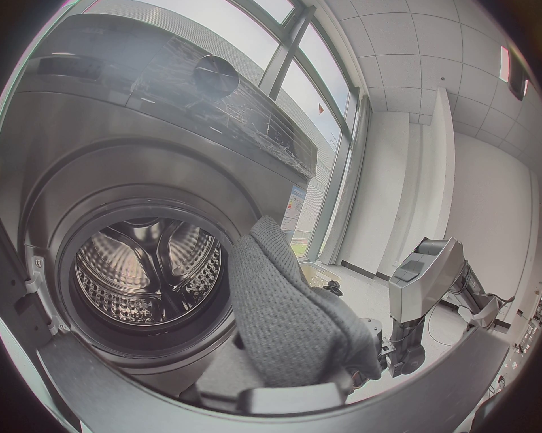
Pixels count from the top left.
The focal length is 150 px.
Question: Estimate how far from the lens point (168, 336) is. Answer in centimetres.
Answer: 22.9 cm.

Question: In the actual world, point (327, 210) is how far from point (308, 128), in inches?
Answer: Around 43.3 in, point to point.

